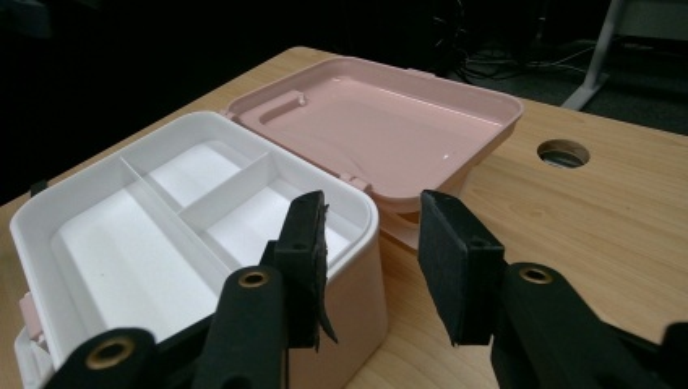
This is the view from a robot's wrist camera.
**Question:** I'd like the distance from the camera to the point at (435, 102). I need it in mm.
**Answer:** That's 321 mm.

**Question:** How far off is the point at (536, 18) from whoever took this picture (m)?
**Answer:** It's about 1.809 m away.

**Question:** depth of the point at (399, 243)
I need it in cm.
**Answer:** 32.9 cm, roughly.

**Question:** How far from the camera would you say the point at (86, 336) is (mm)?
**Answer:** About 185 mm.

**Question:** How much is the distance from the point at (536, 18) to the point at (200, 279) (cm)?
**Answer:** Around 215.9 cm.

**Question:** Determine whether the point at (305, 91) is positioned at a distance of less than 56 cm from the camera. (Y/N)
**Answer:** Y.

